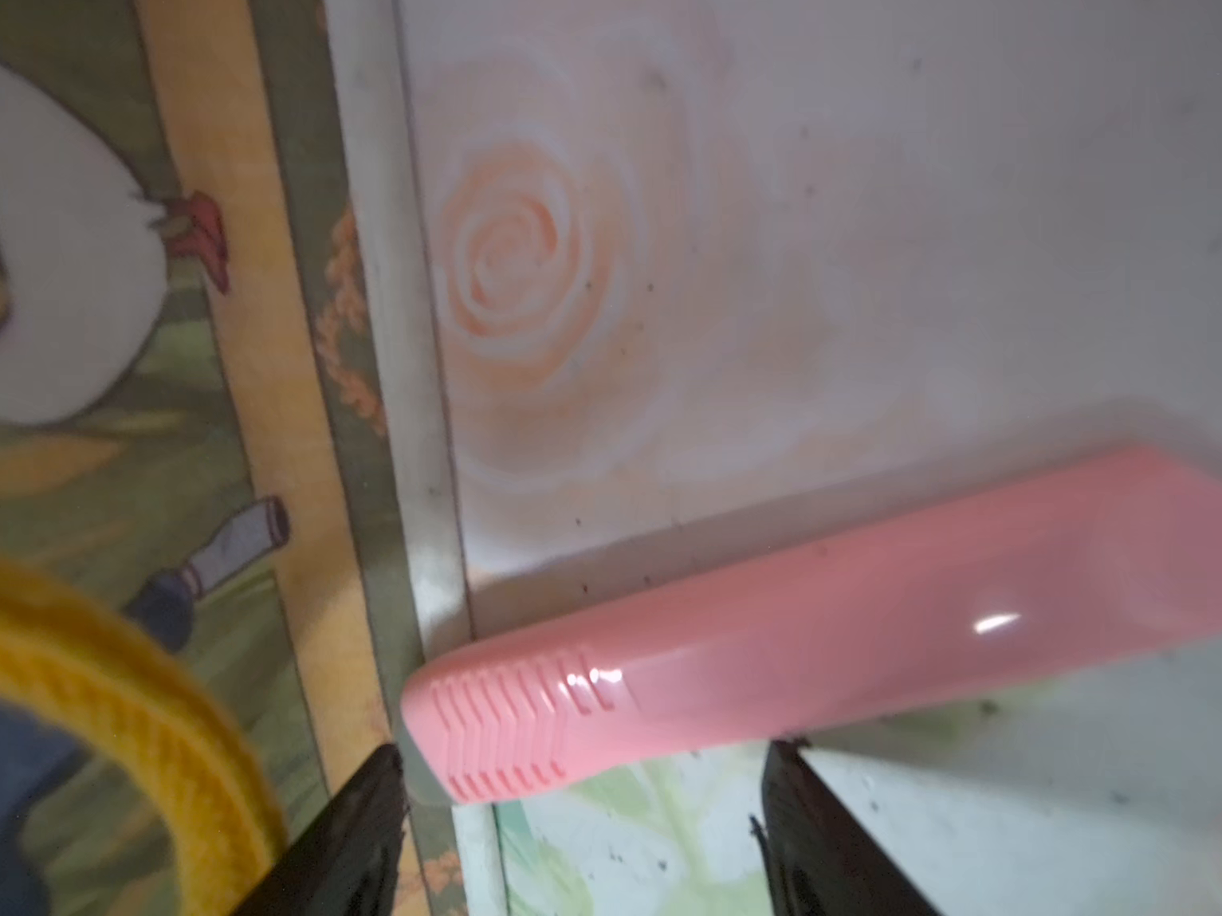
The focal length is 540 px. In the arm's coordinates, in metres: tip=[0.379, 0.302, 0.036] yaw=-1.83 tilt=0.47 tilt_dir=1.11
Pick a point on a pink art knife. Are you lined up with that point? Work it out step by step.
Pink art knife: at (823, 623)
Going straight down, the gripper lands at: (602, 731)
Error right in the picture ~ 0.034 m
Error up in the picture ~ 0.030 m
Picture right, in the arm's axes = (cos(yaw), sin(yaw)) = (cos(-1.83), sin(-1.83)) = (-0.256, -0.967)
Picture up, in the arm's axes = (-sin(yaw), cos(yaw)) = (0.967, -0.256)
Move = error right * picture right + error up * picture up = 0.034 * (-0.256, -0.967) + 0.030 * (0.967, -0.256) = (0.020, -0.041) m
New position = tip + move = (0.379, 0.302) + (0.020, -0.041) = (0.399, 0.261) m
Length of the move = sqrt(0.020**2 + (-0.041)**2) = 0.046 m
Lined up (within 0.02 m)? 0.046 >= 0.02, so no
